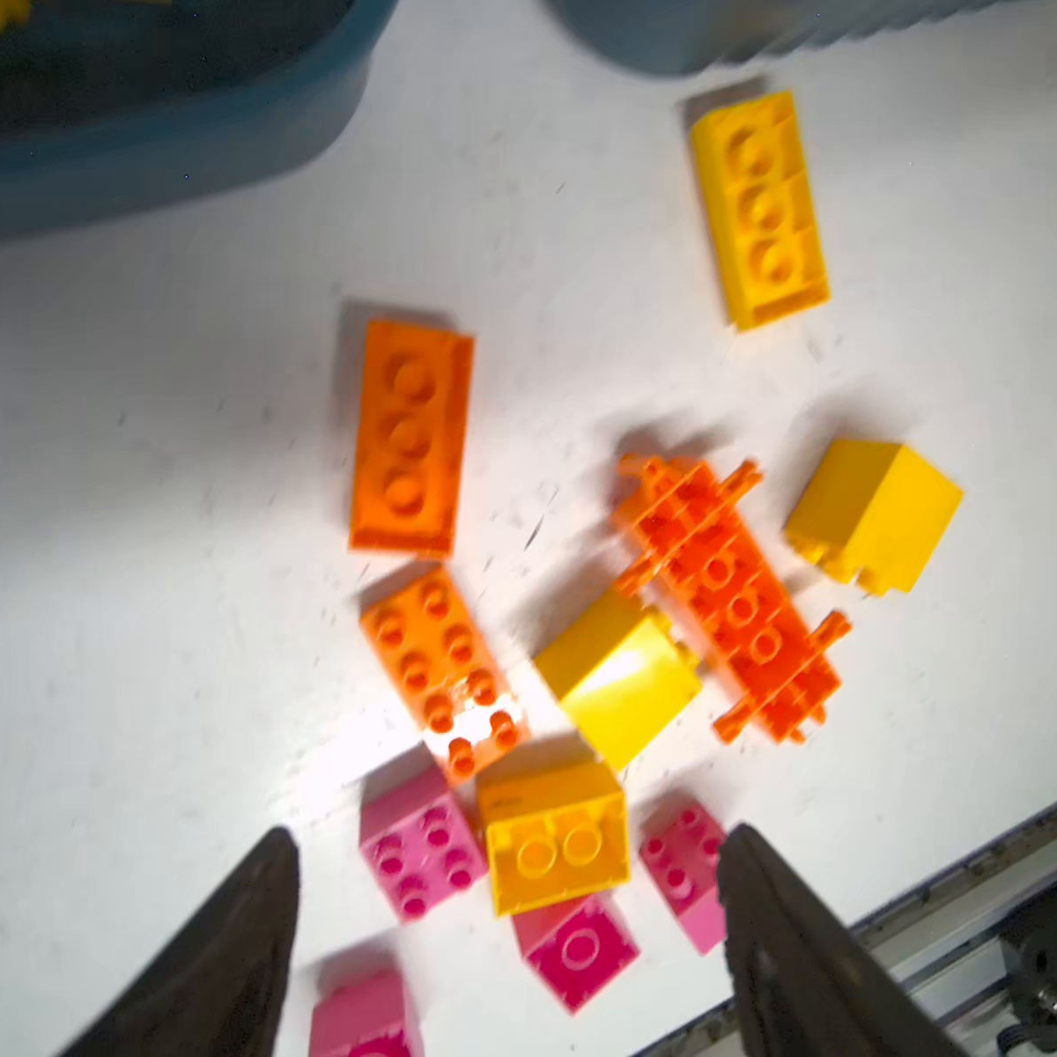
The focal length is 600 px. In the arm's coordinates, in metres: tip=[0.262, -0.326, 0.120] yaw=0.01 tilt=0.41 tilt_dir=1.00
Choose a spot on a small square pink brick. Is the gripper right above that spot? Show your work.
Small square pink brick: at (365, 1018)
Where the gripper would land: (428, 644)
Gap right in the image ≈ -0.024 m
Gap up in the image ≈ -0.119 m
Image right, in the arm's axes = (cos(yaw), sin(yaw)) = (cos(0.01), sin(0.01)) = (1.000, 0.010)
Image up, in the arm's axes = (-sin(yaw), cos(yaw)) = (-0.010, 1.000)
Move = gap right × image right + gap up × image up = -0.024 × (1.000, 0.010) + (-0.119) × (-0.010, 1.000) = (-0.023, -0.119) m
New position = tip + move = (0.262, -0.326) + (-0.023, -0.119) = (0.239, -0.445) m
Length of the move = √((-0.023)² + (-0.119)²) = 0.121 m
Lined up (within 0.02 m)? 0.121 ≥ 0.02, so no
